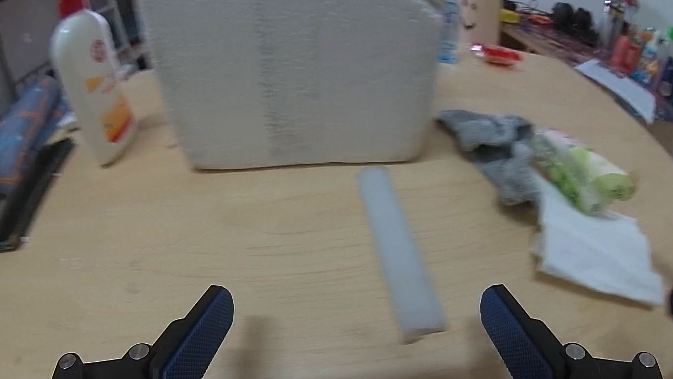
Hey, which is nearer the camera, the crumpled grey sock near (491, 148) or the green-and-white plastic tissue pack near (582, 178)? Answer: The green-and-white plastic tissue pack
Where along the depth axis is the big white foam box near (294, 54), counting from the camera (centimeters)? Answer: About 15 cm
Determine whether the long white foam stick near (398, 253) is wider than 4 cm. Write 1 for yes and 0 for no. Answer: 0
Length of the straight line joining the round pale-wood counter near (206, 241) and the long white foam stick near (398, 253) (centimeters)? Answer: About 11 cm
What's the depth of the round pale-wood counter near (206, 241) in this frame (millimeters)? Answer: About 166 mm
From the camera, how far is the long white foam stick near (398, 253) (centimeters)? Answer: About 16 cm
